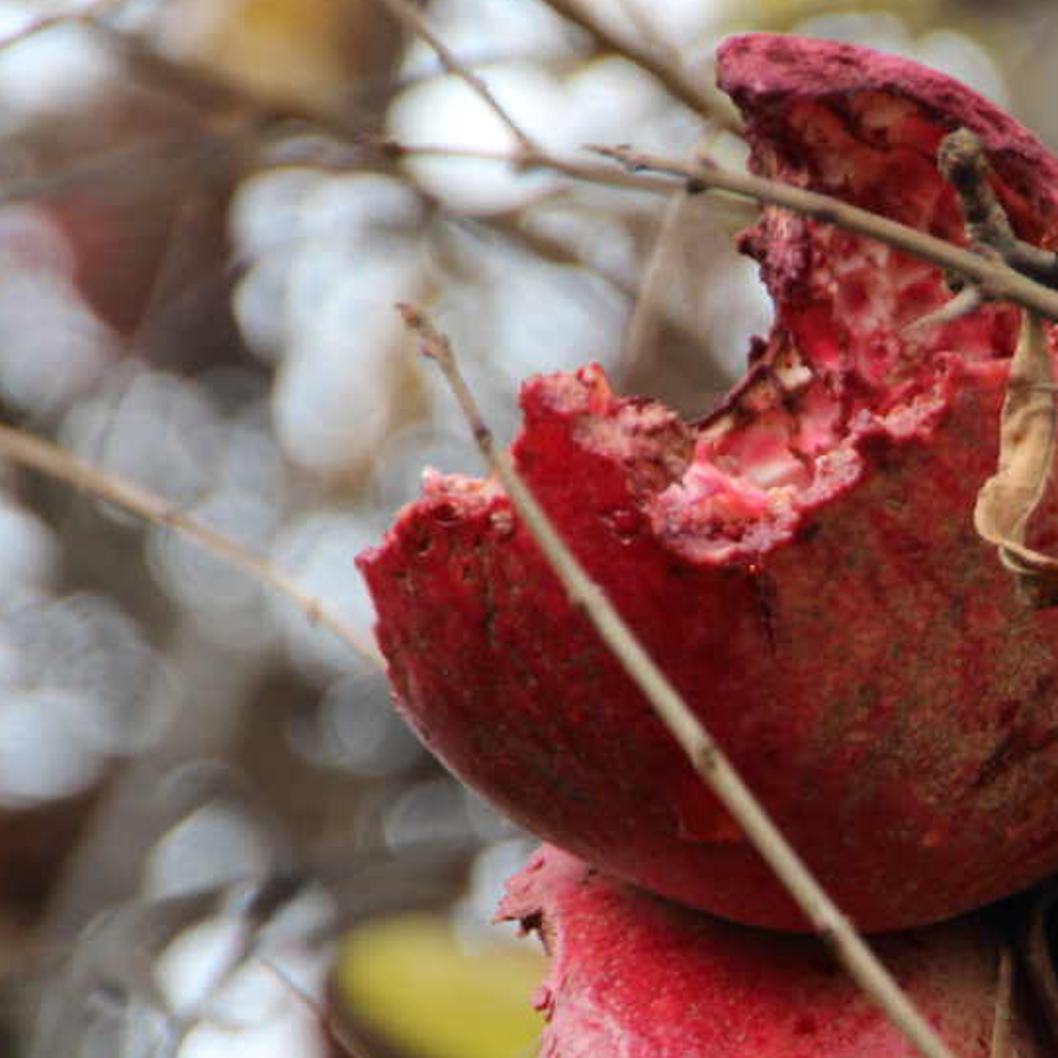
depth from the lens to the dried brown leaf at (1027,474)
Around 13.1 inches.
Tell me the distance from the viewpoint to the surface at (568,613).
Approximately 13.5 inches.
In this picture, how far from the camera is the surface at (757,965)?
The camera is 14.7 inches from the surface at (757,965).
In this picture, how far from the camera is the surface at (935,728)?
Somewhere near 13.8 inches.
